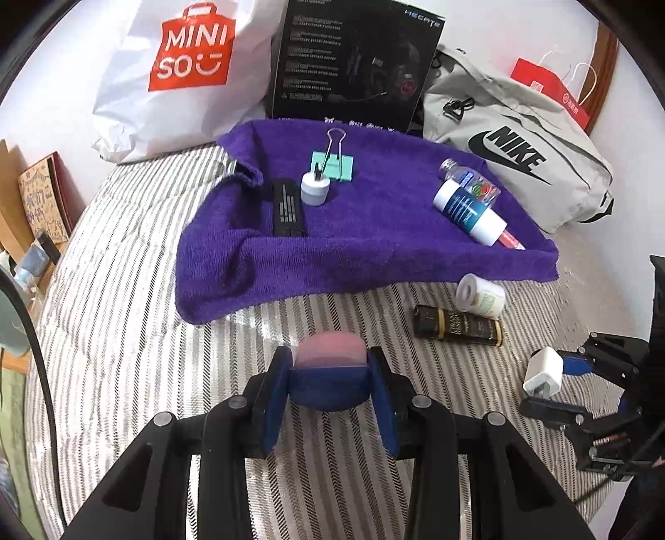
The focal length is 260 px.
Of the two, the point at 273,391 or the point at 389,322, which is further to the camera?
the point at 389,322

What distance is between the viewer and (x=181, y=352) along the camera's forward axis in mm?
128

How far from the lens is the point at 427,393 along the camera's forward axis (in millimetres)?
138

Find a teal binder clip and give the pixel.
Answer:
(335,166)

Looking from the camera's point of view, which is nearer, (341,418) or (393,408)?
(393,408)

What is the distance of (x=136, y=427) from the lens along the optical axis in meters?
0.096

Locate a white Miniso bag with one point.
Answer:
(179, 75)

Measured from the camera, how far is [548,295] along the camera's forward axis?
212 mm

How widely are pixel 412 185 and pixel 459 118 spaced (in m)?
0.175

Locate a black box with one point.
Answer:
(353, 62)

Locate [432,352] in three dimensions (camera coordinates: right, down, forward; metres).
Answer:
(0.069, 0.042, 0.155)

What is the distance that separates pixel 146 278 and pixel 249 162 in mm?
120

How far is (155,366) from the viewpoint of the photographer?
119 mm

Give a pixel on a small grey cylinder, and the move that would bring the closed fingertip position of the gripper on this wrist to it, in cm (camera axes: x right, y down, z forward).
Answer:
(315, 189), offset (-1.0, -11.3, 6.1)

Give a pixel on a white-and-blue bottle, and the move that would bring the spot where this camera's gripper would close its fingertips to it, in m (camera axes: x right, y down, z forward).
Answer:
(470,212), offset (0.134, -0.106, 0.076)

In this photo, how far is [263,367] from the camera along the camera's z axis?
0.436ft

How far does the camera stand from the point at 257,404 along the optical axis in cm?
7.7

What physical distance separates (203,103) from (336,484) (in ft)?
1.114

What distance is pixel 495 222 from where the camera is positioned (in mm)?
197

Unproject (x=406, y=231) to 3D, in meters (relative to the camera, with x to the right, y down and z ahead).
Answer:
(0.067, -0.049, 0.209)

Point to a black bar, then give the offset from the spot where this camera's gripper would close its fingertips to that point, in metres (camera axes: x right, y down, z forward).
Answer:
[289,208], offset (-0.029, -0.095, 0.054)

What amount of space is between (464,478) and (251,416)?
12.8 centimetres

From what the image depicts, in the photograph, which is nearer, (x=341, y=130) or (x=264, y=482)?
(x=264, y=482)
